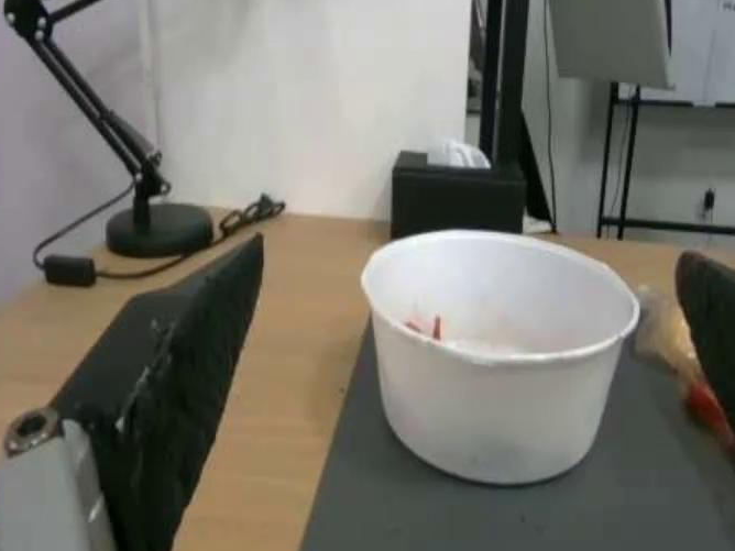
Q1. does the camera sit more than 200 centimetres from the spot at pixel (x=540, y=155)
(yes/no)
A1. Yes.

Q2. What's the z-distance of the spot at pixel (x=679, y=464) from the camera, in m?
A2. 0.41 metres.

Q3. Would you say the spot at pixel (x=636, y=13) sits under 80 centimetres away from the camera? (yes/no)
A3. No.

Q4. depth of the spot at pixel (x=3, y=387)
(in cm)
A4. 53 centimetres.

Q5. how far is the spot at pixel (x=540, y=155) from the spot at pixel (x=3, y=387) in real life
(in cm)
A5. 265 centimetres.

